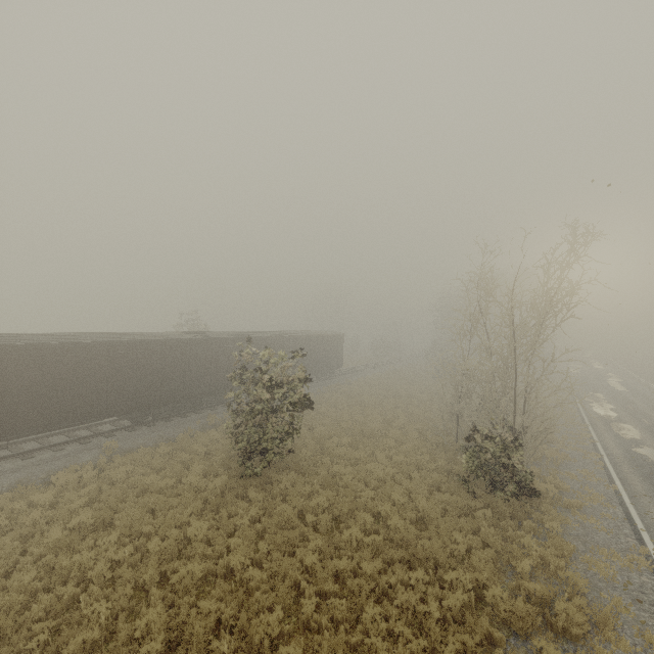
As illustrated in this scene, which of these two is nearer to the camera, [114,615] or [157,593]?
[114,615]

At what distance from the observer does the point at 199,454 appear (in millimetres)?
15539

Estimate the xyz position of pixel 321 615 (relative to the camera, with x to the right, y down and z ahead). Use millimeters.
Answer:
(-125, 6425, 7277)

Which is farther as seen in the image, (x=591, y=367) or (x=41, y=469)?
(x=591, y=367)

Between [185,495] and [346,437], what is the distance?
9.01 meters

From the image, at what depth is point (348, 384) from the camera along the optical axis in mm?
33812

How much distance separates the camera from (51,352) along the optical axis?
13.3 m

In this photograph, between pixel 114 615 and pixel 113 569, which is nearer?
pixel 114 615

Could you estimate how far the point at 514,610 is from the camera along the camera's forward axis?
23.7ft

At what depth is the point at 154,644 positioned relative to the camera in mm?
6312

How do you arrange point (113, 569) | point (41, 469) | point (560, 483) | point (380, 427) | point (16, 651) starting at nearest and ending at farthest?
point (16, 651), point (113, 569), point (41, 469), point (560, 483), point (380, 427)

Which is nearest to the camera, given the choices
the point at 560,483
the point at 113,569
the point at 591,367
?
the point at 113,569

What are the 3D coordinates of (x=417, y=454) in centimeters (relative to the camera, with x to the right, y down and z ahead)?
(462, 650, 1670)

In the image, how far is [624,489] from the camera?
1368 centimetres

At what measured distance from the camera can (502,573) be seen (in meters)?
9.08

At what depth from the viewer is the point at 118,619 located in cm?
733

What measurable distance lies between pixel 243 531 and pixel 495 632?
6.81 m

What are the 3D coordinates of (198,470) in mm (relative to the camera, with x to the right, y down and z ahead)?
(-5261, 5890, 13414)

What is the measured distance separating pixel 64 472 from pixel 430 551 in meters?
13.9

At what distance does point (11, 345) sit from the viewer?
1220 cm

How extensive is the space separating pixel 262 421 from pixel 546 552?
10.1m
